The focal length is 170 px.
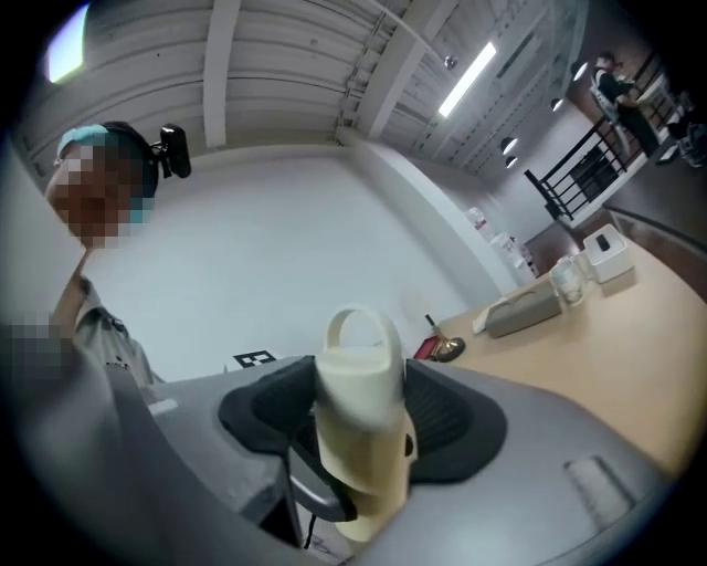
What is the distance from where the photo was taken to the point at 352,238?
1.048 metres

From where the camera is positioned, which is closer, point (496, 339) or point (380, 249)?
point (496, 339)

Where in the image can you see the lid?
(360, 365)

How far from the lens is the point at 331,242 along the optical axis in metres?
0.968

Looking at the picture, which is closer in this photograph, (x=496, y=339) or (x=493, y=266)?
(x=496, y=339)

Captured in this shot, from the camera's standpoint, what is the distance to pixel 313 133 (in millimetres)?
1411

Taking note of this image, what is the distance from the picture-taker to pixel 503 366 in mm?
326

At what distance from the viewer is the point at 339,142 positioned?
1584 millimetres

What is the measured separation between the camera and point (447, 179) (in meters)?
2.845

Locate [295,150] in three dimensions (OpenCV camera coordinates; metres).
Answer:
(-0.547, -1.111, 1.218)

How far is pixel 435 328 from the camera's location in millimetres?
611

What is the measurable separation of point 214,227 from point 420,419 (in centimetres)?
109.2

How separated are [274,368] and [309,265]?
2.641 ft

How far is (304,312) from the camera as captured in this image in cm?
72.0

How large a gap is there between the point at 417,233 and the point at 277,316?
122.3cm

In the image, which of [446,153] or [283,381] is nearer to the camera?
[283,381]

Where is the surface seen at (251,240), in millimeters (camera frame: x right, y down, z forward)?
(-554, -190, 775)

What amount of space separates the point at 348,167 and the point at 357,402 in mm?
1845
